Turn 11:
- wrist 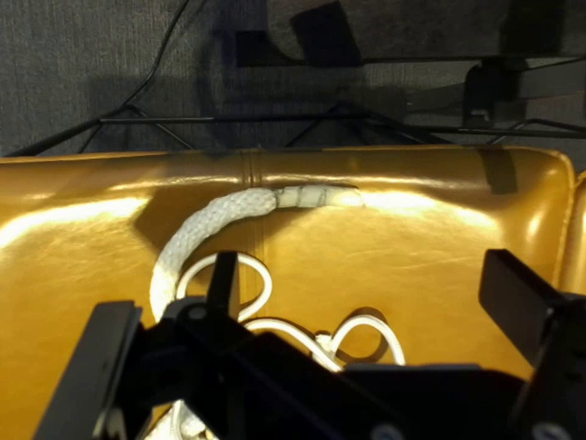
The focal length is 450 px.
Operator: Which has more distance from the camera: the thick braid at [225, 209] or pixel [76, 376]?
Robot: The thick braid at [225, 209], I'd say.
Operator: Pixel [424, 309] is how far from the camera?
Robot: It's roughly 33.6 cm from the lens.
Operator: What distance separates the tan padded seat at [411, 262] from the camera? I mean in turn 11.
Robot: Estimated at 32.6 cm.
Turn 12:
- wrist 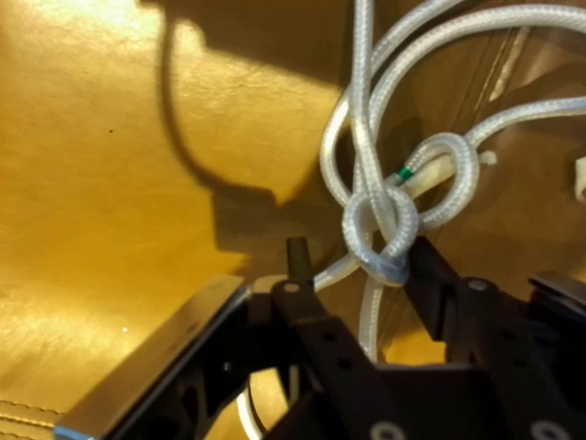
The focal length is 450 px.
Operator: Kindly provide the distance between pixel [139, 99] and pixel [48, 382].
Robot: I'd say 13.7 cm.
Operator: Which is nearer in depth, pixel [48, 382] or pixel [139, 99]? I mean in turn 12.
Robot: Pixel [139, 99] is closer to the camera.
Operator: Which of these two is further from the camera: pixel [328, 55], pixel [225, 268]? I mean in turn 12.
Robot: Pixel [225, 268] is more distant.
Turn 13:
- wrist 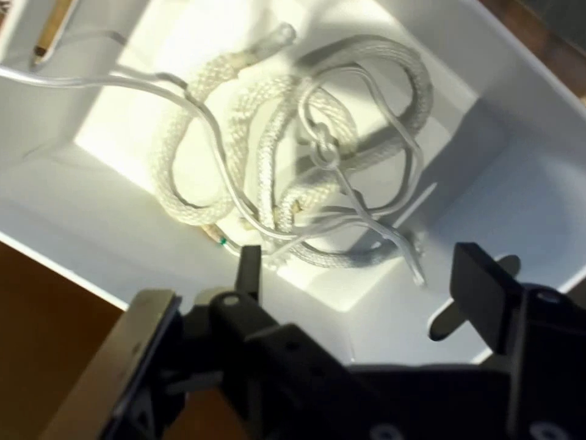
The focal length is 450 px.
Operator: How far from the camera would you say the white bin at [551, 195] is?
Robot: Close to 36.5 cm.
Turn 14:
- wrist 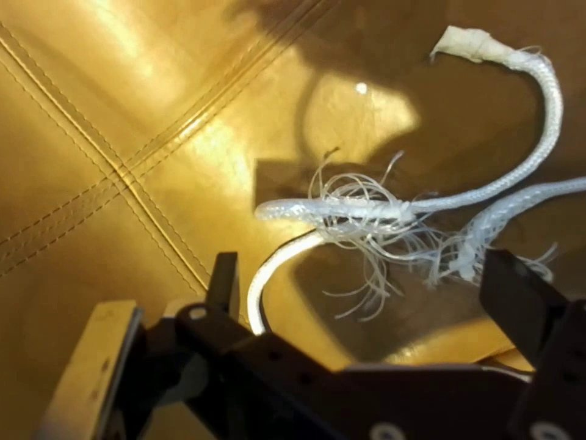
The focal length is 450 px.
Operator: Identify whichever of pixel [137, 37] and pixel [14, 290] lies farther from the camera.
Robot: Pixel [137, 37] is the farther one.
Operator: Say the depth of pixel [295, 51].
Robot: Estimated at 22.5 cm.
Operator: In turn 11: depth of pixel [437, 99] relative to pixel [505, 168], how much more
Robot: Around 68.6 cm, I think.
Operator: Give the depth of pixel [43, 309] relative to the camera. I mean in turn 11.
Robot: Somewhere near 30.8 cm.
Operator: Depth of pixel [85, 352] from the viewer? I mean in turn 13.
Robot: It's 37.0 cm away.
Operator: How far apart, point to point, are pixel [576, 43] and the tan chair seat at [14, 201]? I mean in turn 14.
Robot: Straight line: 27.1 cm.
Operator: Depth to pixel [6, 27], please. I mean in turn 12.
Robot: 16.6 cm, roughly.
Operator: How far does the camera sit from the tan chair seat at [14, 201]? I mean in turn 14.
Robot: About 21.8 cm.
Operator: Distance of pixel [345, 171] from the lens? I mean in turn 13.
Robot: About 43.7 cm.
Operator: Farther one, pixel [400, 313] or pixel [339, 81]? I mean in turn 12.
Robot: I'd go with pixel [400, 313].
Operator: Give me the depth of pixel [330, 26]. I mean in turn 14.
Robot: About 21.9 cm.
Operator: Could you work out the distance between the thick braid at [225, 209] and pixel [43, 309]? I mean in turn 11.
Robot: I'd say 14.7 cm.
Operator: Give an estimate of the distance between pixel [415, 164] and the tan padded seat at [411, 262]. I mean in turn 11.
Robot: That's roughly 7.1 cm.
